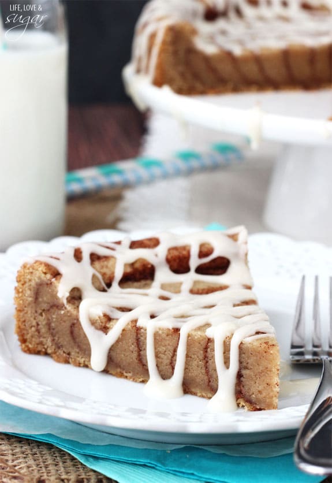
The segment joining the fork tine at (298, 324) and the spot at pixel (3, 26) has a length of 21.8 centimeters.
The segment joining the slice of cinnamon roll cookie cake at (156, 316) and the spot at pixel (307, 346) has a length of 6.5 centimeters.
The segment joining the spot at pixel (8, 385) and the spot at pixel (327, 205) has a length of 29.1 centimeters.
